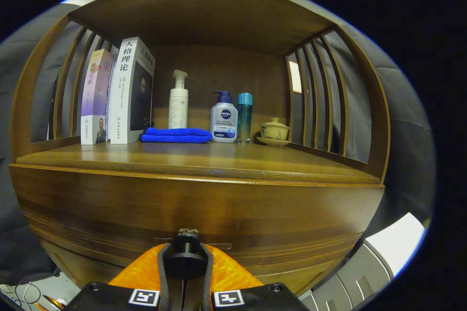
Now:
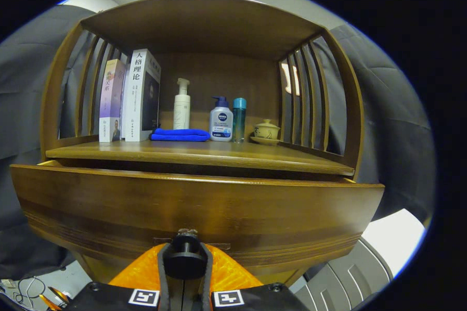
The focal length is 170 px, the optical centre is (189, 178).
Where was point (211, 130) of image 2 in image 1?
[213, 129]
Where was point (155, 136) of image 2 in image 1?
[146, 137]
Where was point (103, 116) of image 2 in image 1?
[85, 114]
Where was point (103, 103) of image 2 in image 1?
[85, 99]
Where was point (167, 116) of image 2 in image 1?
[161, 113]
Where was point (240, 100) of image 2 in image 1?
[245, 95]
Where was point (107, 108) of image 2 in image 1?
[89, 104]
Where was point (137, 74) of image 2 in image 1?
[125, 64]
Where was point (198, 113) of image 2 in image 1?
[198, 110]
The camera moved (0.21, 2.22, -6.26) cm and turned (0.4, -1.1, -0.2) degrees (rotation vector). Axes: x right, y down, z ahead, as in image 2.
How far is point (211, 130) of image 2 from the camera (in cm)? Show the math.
In image 1: (213, 129)
Lens distortion: too large to triangulate
Depth by eye ≈ 42.0 cm
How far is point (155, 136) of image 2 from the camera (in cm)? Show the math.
In image 1: (146, 137)
Lens distortion: too large to triangulate
Depth by eye ≈ 36.8 cm
